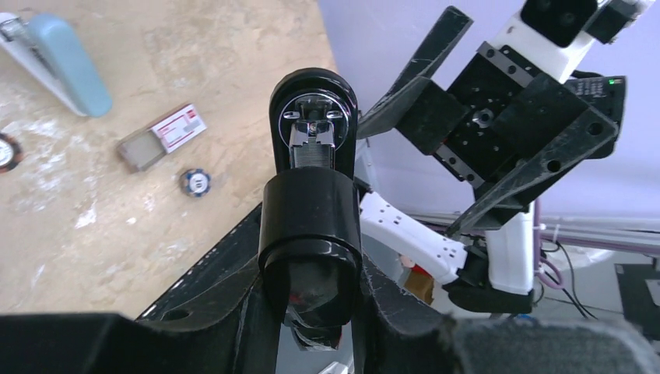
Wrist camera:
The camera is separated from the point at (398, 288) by 9 cm.
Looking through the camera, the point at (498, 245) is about 45 cm away.
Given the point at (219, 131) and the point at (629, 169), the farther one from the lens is the point at (629, 169).
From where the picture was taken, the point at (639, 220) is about 67 cm away.
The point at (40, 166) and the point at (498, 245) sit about 54 cm from each other.
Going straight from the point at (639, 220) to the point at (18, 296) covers 100 cm.
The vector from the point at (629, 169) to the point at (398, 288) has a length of 78 cm.
